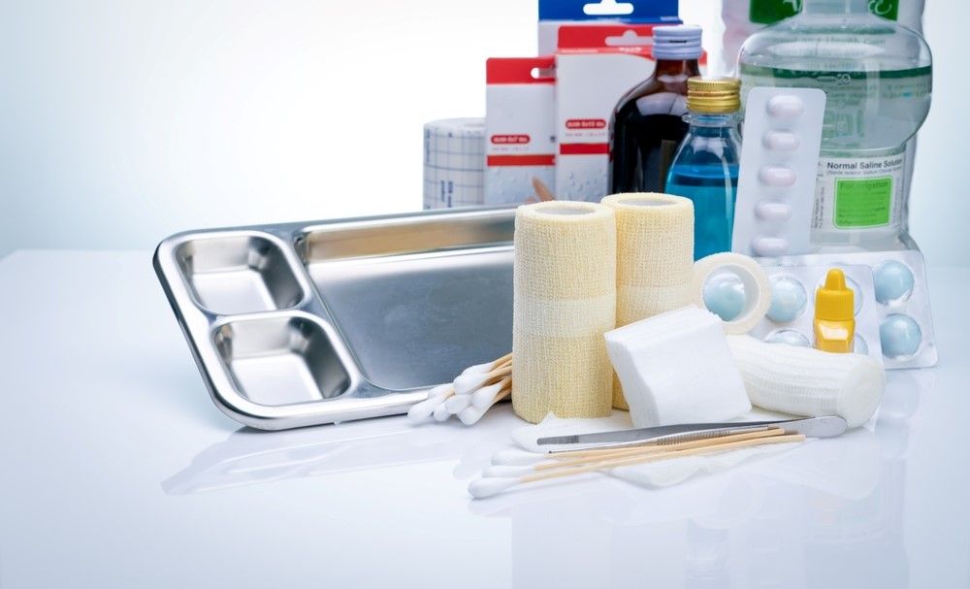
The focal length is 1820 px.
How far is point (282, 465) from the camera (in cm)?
83.2
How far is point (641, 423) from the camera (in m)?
0.83
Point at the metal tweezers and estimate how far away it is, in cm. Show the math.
Position in the image: (691, 433)
Opposite edges: (536, 441), (845, 421)
Span in pixels = √((845 − 536)² + (441 − 421)²) = 310 px
Physical span ≈ 14.0 cm
Distance = focal length × physical span ÷ span in pixels = 1820 × 14.0 ÷ 310 = 82.2 cm
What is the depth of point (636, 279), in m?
0.85
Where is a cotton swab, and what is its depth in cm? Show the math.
Position in the image: (614, 463)
Opposite edges: (468, 489), (800, 434)
Span in pixels = √((800 − 468)² + (489 − 434)²) = 337 px
Physical span ≈ 14.7 cm
Distance = focal length × physical span ÷ span in pixels = 1820 × 14.7 ÷ 337 = 79.4 cm
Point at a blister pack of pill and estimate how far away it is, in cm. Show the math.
Position in the image: (888, 300)
Opposite edges: (814, 253), (936, 350)
Span in pixels = √((936 − 814)² + (350 − 253)²) = 156 px
Physical span ≈ 8.1 cm
Distance = focal length × physical span ÷ span in pixels = 1820 × 8.1 ÷ 156 = 94.5 cm
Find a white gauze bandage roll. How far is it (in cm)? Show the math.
Position in the image: (563, 309)
Opposite edges: (559, 415), (566, 202)
Span in pixels = √((566 − 559)² + (415 − 202)²) = 213 px
Physical span ≈ 9.9 cm
Distance = focal length × physical span ÷ span in pixels = 1820 × 9.9 ÷ 213 = 84.6 cm
